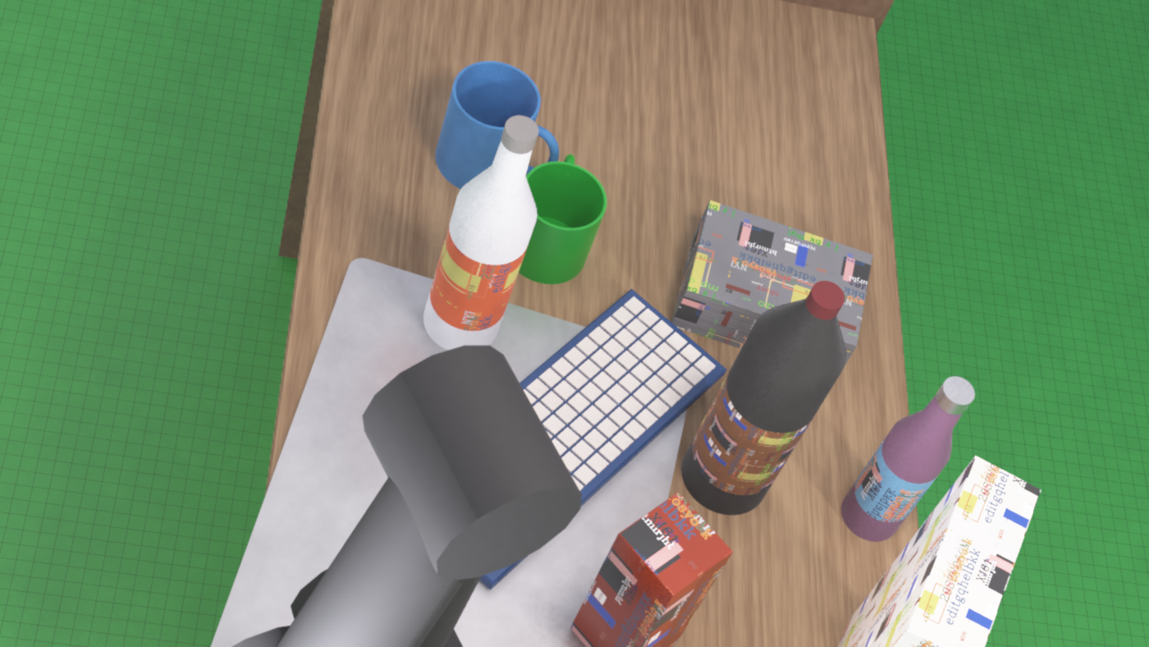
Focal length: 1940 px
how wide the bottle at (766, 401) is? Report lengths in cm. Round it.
9
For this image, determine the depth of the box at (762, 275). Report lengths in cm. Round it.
197
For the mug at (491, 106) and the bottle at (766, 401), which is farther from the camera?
mug
